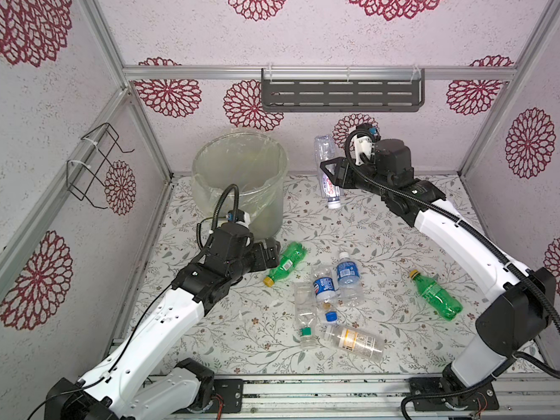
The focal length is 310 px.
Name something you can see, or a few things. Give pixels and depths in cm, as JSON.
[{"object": "clear bottle green cap", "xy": [306, 290], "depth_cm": 88.2}, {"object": "Pocari bottle blue cap", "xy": [323, 283], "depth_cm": 88.0}, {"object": "Pocari bottle white cap", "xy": [349, 290], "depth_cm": 93.4}]
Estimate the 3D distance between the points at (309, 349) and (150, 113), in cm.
90.8
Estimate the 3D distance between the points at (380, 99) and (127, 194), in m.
0.853
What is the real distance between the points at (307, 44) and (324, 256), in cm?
63.8
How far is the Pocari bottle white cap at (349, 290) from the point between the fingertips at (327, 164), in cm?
39.7
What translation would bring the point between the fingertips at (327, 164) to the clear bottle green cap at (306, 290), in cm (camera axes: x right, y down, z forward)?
-5.2, 34.3, 10.3
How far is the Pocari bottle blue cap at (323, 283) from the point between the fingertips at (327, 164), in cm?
33.6
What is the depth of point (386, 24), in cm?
85.9
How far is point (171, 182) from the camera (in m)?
1.245
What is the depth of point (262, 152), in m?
0.972
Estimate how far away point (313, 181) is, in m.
1.226
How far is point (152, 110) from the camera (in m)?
1.055
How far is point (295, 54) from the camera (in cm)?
92.4
